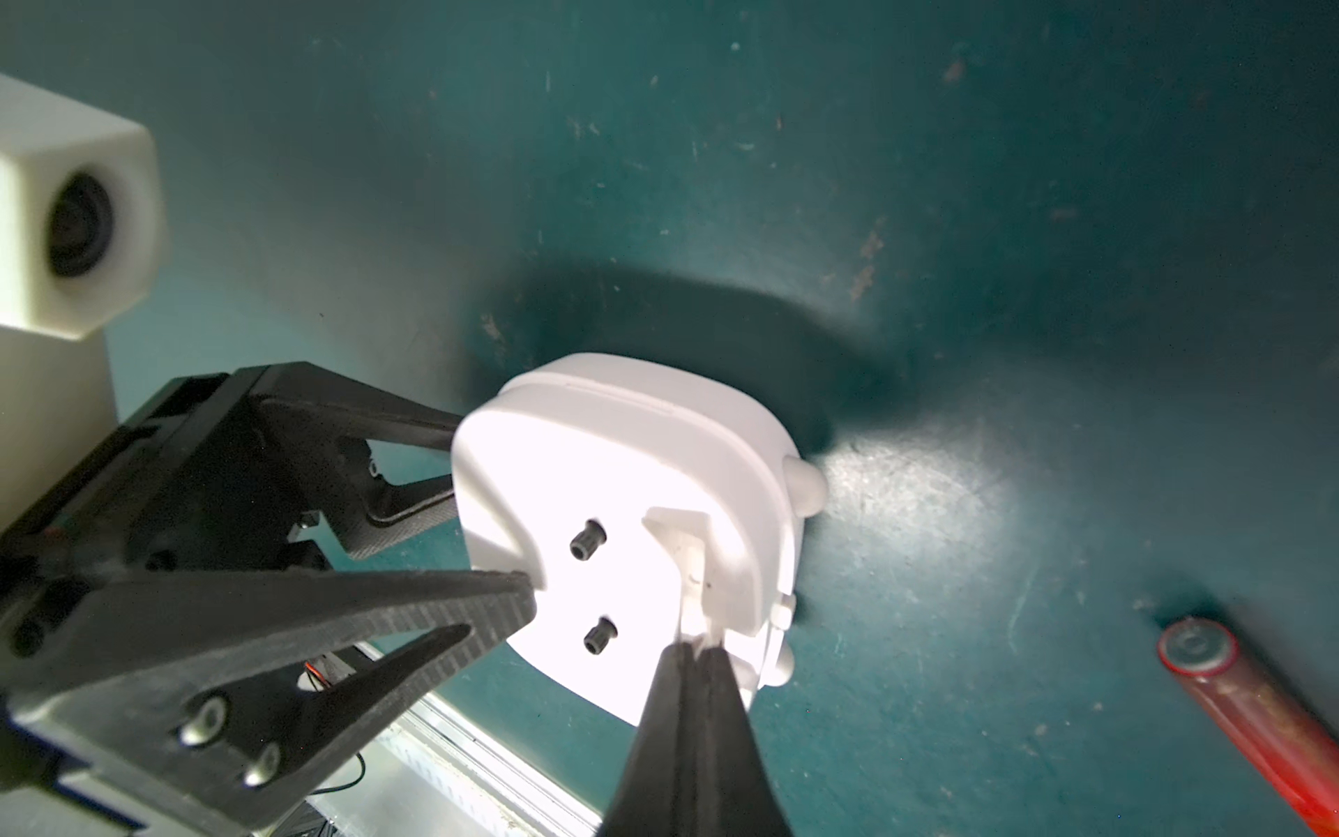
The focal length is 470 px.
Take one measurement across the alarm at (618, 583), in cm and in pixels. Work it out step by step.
Physical size ≈ 9.4 cm
Opposite edges: (595, 704), (661, 365)
Size in the image = √((661 - 595)² + (704 - 365)²) = 345 px
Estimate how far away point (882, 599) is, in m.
0.132
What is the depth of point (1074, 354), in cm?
9.4
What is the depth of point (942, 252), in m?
0.097
